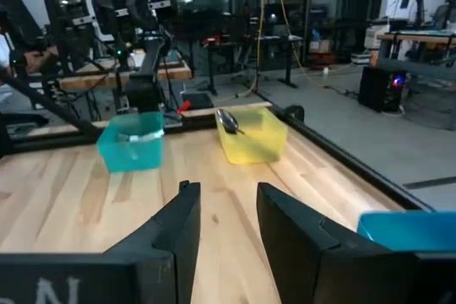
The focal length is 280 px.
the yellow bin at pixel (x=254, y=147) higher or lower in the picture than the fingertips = Higher
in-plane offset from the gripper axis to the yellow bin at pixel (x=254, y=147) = Right 0.079 m; down 0.131 m
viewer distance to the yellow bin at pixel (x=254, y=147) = 0.543 m
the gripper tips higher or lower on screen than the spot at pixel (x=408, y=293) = Higher
